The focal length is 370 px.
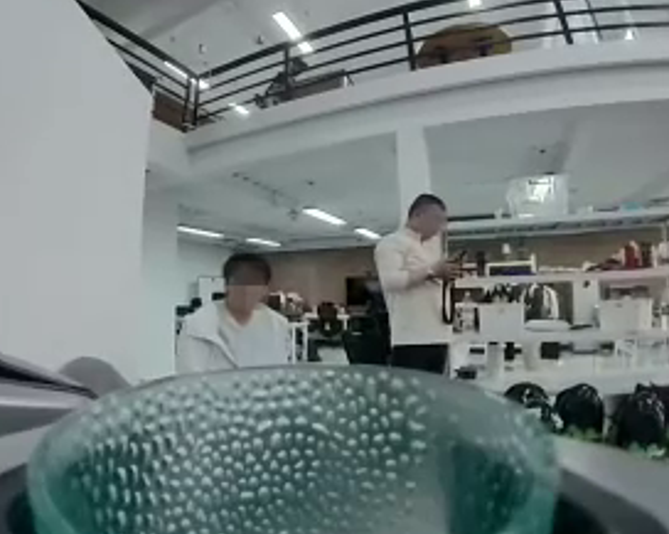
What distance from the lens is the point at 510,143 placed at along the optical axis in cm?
342.0

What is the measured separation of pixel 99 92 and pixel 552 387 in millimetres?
3509

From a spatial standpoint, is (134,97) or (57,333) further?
(134,97)

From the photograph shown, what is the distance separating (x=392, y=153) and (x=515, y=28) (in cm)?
169.0

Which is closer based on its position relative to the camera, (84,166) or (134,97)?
(84,166)

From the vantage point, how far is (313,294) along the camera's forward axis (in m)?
7.987

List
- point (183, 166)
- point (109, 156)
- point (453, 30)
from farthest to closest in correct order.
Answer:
point (183, 166), point (453, 30), point (109, 156)

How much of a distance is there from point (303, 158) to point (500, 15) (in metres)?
2.393

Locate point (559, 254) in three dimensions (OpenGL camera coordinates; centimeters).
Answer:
(423.5, 20.0, -660.2)

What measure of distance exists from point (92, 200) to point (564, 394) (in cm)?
291.6

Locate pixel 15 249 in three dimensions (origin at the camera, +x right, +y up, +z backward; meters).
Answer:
(-1.034, 0.047, -0.963)

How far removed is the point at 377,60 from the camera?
3482 millimetres

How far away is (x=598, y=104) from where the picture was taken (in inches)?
90.87

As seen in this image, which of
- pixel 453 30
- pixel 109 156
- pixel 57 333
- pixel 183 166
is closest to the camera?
pixel 57 333

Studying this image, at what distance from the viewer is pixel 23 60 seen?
0.927m

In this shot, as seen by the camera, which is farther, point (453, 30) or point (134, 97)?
point (453, 30)

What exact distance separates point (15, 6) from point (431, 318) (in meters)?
2.274

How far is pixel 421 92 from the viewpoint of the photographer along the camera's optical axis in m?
2.786

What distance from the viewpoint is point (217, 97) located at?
4.051 meters

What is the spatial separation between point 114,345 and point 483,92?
2.932m

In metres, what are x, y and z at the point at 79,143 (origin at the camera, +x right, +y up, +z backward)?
(-0.992, 0.483, -1.219)

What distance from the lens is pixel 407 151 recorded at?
9.498 ft

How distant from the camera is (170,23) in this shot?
4.545m
